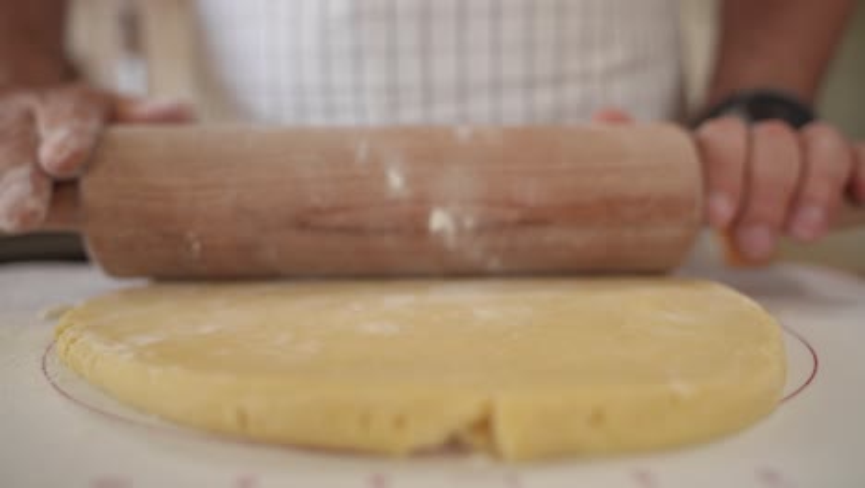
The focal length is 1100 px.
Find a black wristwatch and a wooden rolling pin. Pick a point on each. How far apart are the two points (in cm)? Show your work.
Black wristwatch: pixel (762, 108), depth ≈ 57.8 cm
Wooden rolling pin: pixel (389, 204), depth ≈ 46.1 cm
Offset across the image ≈ 19.9 cm
Depth offset = 57.8 - 46.1 = 11.7 cm
Straight-line distance = sqrt(offset across the image^2 + depth offset^2) = sqrt(19.9^2 + 11.7^2) = 23.1 cm
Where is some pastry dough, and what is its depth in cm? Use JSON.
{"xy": [440, 363], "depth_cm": 36.6}
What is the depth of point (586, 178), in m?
0.465
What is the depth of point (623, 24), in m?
0.624
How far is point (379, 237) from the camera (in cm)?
46.5
